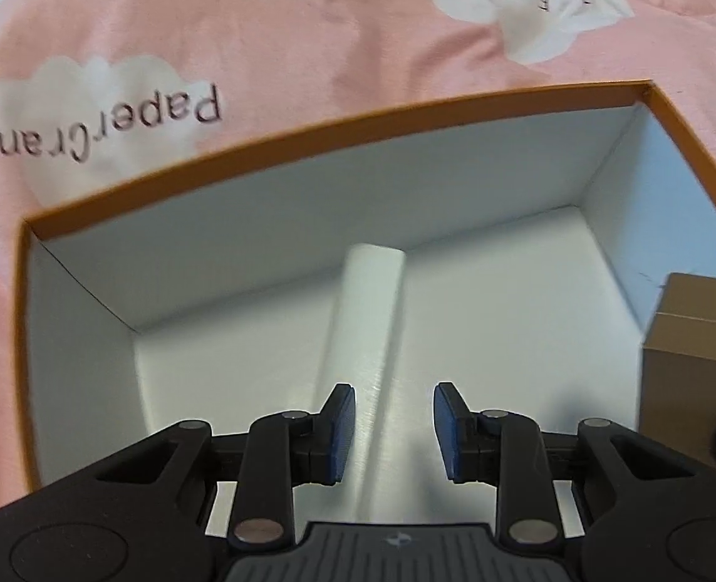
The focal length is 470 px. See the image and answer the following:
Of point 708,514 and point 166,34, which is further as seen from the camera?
point 166,34

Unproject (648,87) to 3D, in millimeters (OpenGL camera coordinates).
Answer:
(136, 98, -175)

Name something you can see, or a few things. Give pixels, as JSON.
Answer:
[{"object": "white box", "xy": [364, 317]}]

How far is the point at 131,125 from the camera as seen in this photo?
0.772ft

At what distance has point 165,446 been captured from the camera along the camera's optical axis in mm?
87

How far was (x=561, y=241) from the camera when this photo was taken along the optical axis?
0.238 metres

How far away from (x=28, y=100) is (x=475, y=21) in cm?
30.2

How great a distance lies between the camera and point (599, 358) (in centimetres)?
21.2

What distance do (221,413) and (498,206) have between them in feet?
0.569

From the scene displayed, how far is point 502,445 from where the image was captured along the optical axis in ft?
0.287

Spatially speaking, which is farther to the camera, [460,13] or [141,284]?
[460,13]

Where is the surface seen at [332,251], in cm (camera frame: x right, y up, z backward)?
(-1.2, 1.9, -23.0)

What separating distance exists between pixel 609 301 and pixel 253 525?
22.3 cm

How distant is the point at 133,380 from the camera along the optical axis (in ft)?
0.699

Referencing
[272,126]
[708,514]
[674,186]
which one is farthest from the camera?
[272,126]

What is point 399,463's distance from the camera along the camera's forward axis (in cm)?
20.3

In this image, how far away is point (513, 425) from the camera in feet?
0.313

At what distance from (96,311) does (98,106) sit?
126 mm
